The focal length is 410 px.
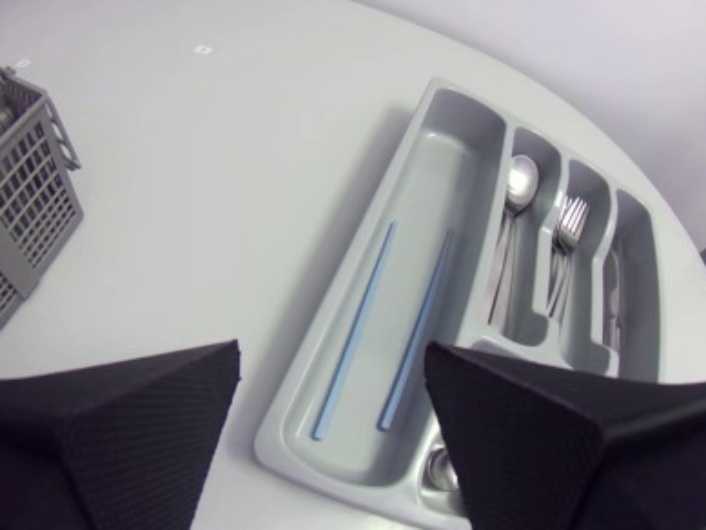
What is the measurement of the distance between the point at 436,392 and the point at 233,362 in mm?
56

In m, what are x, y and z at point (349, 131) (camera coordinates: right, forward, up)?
(-0.003, 0.379, 0.127)

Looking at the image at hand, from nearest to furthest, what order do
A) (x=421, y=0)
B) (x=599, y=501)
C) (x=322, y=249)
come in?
(x=599, y=501), (x=322, y=249), (x=421, y=0)

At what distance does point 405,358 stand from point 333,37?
41.0cm

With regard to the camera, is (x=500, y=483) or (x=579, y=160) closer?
(x=500, y=483)

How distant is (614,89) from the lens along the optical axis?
0.54 meters

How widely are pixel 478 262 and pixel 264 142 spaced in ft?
0.68

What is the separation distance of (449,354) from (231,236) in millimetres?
226

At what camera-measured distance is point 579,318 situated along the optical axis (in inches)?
12.59

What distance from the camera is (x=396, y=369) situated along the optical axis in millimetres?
270

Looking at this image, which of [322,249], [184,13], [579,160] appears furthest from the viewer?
[184,13]

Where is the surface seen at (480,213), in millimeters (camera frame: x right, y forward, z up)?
(102, 318, 41)

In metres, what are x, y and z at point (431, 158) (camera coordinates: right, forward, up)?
(0.076, 0.385, 0.102)

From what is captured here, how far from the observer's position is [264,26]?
0.45 metres

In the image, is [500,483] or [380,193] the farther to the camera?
[380,193]

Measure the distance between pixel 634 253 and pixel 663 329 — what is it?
0.352 feet

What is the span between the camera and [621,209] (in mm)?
378

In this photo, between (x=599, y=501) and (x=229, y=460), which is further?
(x=229, y=460)

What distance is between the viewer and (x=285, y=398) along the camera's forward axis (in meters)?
0.21

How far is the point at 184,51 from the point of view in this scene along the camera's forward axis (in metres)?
0.39

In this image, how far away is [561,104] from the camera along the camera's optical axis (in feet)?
1.78

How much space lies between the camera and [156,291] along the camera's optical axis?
25.5 cm

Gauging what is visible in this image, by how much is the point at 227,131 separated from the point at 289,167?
69 millimetres
